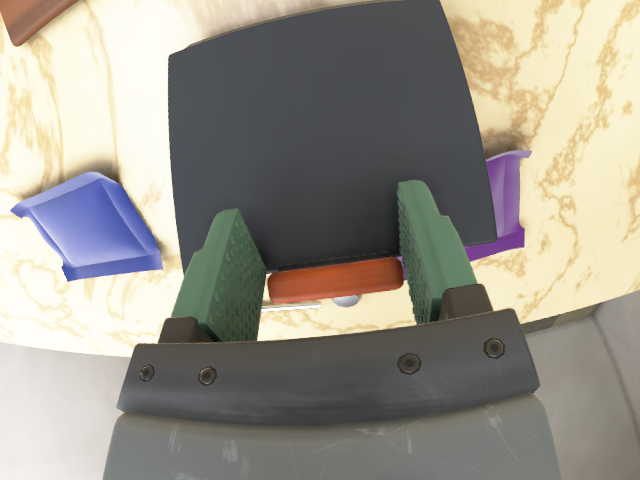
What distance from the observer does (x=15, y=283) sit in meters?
0.398

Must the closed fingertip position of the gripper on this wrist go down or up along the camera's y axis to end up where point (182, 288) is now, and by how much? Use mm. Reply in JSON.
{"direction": "down", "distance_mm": 19}

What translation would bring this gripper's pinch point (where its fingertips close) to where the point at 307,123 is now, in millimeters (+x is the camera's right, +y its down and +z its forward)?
(-8, -51, 13)

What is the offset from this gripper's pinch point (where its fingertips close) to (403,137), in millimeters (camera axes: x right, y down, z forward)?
(36, -43, 7)

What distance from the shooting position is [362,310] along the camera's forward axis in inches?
15.87

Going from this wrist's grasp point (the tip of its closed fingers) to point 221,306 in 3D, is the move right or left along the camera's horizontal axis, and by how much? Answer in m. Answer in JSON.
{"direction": "left", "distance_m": 0.033}

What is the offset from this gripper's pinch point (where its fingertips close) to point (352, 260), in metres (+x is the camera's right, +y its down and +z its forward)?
(0.012, 0.012, 0.009)

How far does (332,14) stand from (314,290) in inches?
5.43

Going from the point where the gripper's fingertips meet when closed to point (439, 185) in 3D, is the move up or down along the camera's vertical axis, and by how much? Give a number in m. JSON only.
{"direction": "up", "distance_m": 0.021}

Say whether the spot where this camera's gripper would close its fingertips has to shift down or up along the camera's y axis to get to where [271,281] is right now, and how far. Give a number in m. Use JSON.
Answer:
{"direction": "down", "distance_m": 0.021}

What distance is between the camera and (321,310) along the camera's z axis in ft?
1.323

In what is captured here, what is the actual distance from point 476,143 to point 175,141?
0.491 ft

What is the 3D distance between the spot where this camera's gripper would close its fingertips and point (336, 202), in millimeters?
19

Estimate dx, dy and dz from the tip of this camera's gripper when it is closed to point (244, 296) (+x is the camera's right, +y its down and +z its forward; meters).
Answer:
(-0.030, 0.024, -0.015)

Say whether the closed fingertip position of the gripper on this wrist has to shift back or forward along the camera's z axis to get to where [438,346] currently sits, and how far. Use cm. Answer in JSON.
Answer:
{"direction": "back", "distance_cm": 7.1}

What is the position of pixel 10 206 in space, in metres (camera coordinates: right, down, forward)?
(-0.396, -0.043, 0.281)

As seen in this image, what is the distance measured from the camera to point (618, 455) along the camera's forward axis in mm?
1170

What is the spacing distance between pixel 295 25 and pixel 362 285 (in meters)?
0.134

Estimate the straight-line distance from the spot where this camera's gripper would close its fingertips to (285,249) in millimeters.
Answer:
26

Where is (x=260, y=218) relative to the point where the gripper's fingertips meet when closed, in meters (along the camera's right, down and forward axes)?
(-0.030, -0.006, 0.018)
